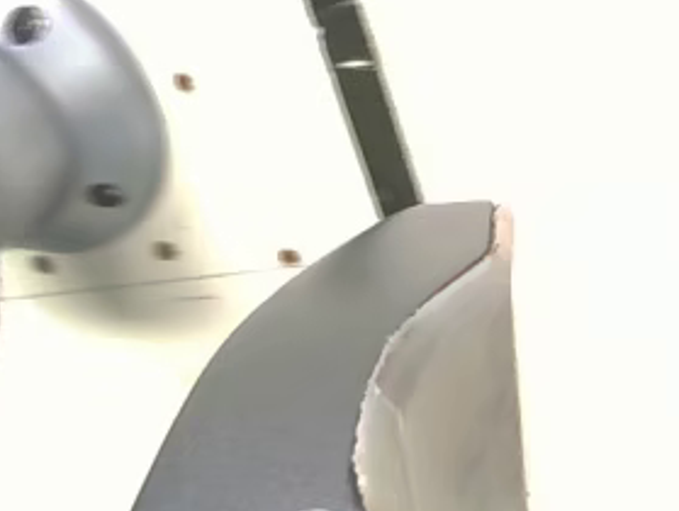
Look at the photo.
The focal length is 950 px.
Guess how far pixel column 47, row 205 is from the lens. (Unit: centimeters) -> 34.3 cm.
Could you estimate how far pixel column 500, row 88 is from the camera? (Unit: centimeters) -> 29.3 cm.
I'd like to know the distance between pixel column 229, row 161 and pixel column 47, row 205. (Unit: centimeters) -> 6.2 cm.
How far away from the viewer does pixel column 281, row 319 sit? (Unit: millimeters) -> 97 mm.
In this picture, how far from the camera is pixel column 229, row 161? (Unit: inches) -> 13.6 in.
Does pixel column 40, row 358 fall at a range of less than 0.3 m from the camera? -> Nope.
